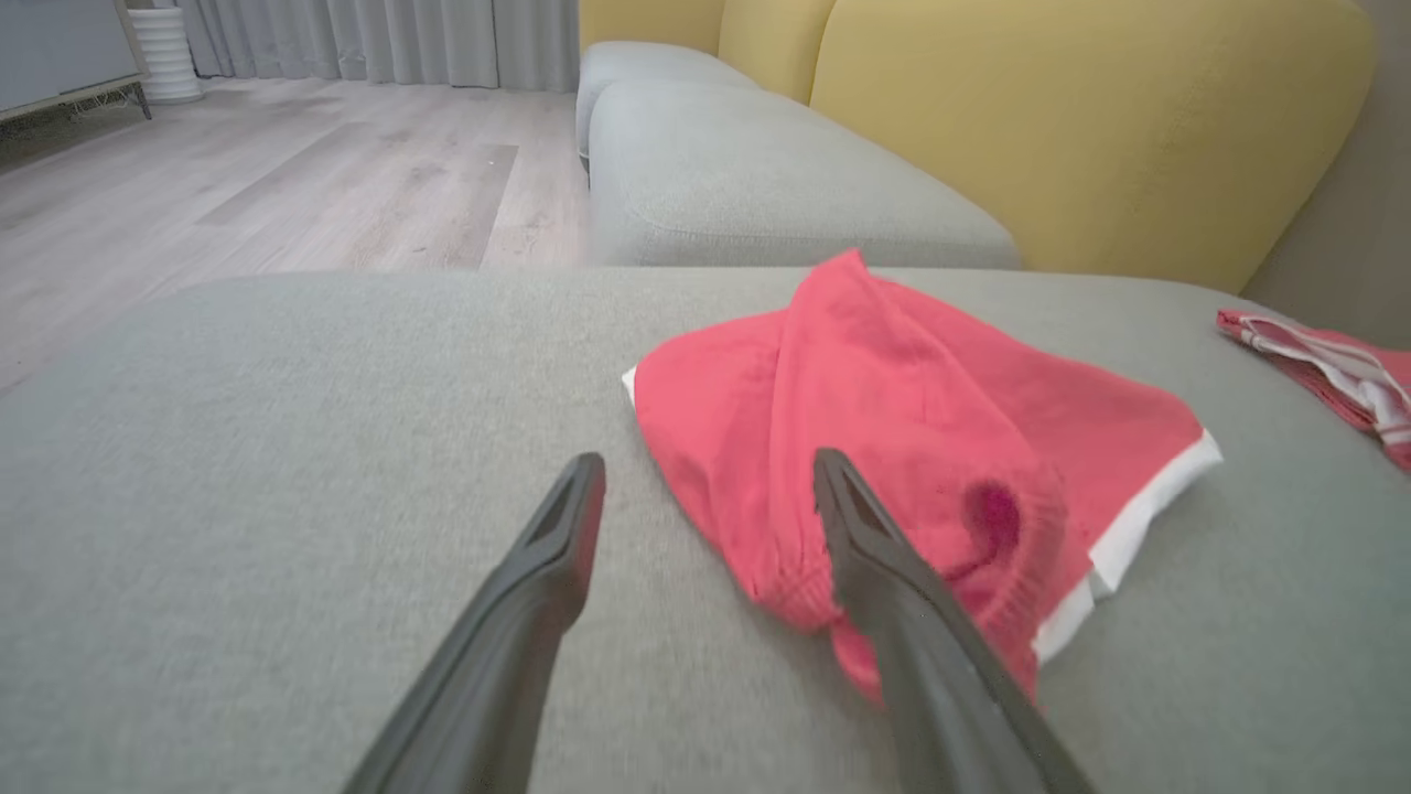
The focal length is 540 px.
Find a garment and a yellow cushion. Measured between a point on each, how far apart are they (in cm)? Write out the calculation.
Garment: pixel (967, 417), depth ≈ 20.7 cm
Yellow cushion: pixel (1133, 122), depth ≈ 62.5 cm
Gap across the image ≈ 55.0 cm
Depth gap = 62.5 - 20.7 = 41.8 cm
Straight-line distance = sqrt(gap across the image^2 + depth gap^2) = sqrt(55.0^2 + 41.8^2) = 69.1 cm
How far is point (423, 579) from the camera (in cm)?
19.5
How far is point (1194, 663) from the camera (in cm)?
20.1
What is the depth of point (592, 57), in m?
2.02
